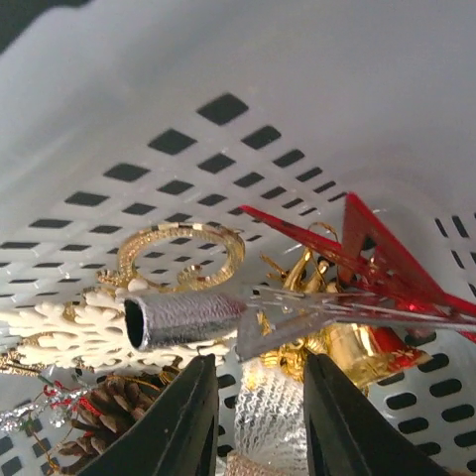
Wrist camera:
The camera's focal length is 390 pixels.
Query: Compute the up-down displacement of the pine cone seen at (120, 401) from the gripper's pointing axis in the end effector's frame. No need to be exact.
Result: 50 millimeters down
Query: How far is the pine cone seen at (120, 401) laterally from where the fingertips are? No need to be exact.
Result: 54 millimeters left
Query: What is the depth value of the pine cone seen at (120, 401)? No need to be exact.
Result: 149 millimeters
